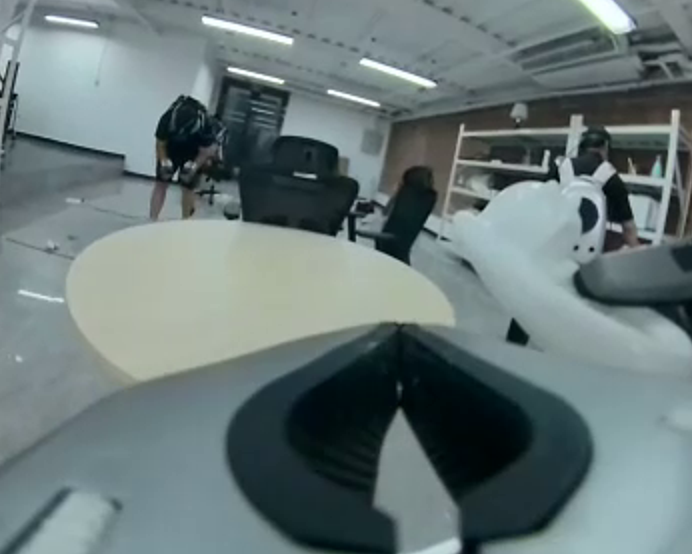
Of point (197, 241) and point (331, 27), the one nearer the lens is point (197, 241).
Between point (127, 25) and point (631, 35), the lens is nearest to point (631, 35).
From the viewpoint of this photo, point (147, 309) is 1.6 ft away.
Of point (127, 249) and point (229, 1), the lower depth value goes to point (127, 249).
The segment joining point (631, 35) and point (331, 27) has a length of 10.7 ft.
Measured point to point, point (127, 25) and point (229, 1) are 6.1 ft apart.
